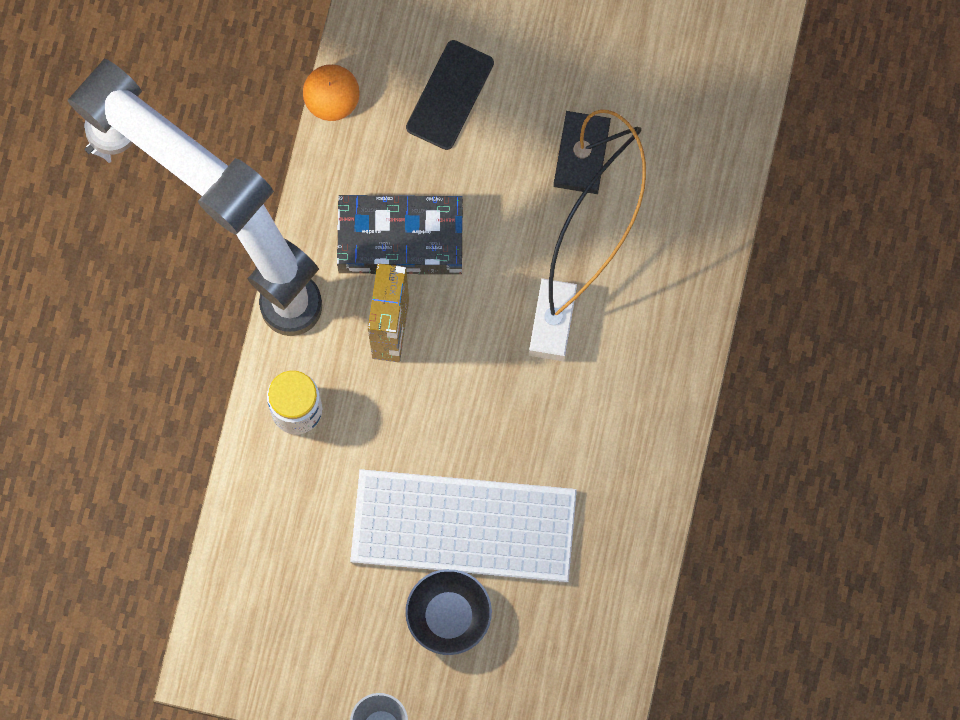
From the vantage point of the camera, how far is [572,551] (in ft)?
14.623

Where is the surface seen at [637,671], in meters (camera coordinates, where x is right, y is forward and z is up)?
(0.215, 4.422, -0.426)

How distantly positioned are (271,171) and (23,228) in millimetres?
427

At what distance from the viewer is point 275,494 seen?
447.4cm

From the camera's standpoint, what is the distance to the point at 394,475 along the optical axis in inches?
175.81

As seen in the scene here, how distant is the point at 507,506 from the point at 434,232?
395 millimetres

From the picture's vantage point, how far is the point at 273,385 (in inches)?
172.85

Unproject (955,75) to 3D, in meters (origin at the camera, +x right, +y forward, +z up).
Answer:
(0.808, 5.492, 0.483)

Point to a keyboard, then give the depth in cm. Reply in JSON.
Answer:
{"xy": [463, 526], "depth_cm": 444.7}

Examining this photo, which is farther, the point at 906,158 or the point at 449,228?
the point at 906,158

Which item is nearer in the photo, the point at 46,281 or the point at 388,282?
the point at 388,282

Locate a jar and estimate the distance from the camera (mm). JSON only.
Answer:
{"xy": [294, 402], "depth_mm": 4385}

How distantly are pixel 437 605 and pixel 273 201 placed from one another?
3.972 ft

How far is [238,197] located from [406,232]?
1.562ft

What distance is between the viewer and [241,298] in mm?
5410

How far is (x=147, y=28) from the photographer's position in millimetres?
5511

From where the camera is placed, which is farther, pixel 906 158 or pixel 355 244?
pixel 906 158

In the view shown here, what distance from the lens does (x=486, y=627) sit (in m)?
4.397

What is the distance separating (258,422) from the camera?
177.00 inches
